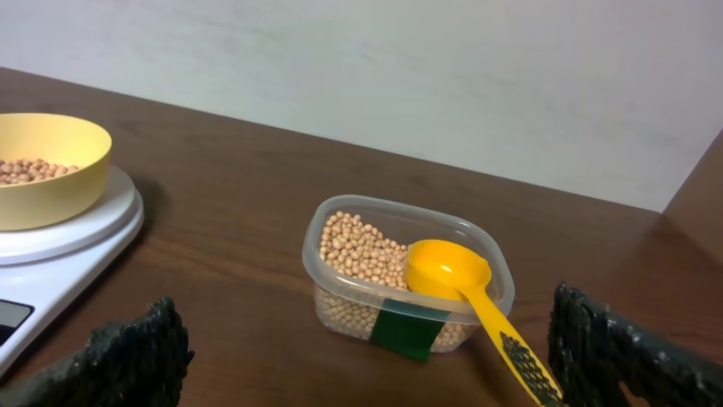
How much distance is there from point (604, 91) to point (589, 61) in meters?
0.06

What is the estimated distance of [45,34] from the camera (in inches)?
21.59

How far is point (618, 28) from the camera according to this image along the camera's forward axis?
20.44 inches

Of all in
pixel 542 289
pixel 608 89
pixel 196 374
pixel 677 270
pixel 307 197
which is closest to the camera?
pixel 196 374

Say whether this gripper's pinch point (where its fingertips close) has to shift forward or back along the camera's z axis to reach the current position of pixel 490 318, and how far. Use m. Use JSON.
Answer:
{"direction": "forward", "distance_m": 0.136}

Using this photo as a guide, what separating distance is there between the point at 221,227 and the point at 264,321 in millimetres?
124

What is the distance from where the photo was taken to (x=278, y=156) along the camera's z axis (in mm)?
526

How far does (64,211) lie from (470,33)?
52.4 centimetres

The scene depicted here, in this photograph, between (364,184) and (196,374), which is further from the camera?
(364,184)

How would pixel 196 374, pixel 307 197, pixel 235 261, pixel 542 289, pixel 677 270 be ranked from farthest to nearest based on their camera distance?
pixel 677 270 → pixel 307 197 → pixel 542 289 → pixel 235 261 → pixel 196 374

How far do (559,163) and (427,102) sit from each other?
0.837 feet

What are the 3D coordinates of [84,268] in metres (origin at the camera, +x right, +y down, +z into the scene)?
(-0.201, 0.049, 0.266)

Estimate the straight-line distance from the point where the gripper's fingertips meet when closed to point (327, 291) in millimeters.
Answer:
169

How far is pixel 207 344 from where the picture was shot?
0.854ft

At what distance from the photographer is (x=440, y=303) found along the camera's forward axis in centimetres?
24.5

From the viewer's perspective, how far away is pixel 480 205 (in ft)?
1.75

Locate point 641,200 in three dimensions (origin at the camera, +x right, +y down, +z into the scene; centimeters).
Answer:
(50.9, -0.1, 65.3)

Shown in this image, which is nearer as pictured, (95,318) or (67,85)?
(95,318)

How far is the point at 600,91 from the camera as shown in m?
0.56

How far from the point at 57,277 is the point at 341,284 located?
20.1cm

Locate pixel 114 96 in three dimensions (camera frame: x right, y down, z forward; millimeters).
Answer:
(-389, -167, 581)

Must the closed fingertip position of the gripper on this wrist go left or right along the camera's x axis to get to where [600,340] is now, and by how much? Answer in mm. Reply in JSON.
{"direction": "right", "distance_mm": 48}

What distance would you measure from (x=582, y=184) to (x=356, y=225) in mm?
512

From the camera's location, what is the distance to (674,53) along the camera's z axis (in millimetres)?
533

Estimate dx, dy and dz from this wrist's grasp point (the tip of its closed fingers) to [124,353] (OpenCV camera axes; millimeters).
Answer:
(-48, -3, -19)

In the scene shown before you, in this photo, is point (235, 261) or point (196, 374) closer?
point (196, 374)

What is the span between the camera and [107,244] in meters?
0.29
